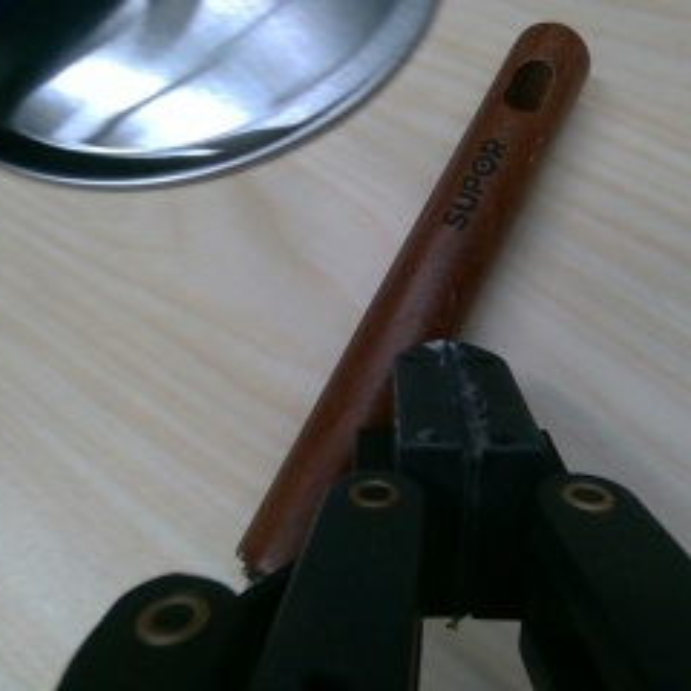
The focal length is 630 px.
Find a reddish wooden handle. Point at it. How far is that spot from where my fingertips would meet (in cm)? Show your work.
Where the fingertips would meet: pixel (431, 381), depth ≈ 11.2 cm
Reddish wooden handle: pixel (479, 217), depth ≈ 11.8 cm
Ahead = object depth - fingertip depth = 11.8 - 11.2 = 0.6 cm
Right of the fingertips ≈ 1.0 cm
Down from the fingertips ≈ -3.1 cm
Straight-line distance = √(ahead² + right² + down²) = √(0.6² + 1.0² + (-3.1)²) = 3.3 cm
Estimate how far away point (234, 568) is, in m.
0.105
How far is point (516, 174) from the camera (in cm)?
12.6
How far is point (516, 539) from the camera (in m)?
0.075
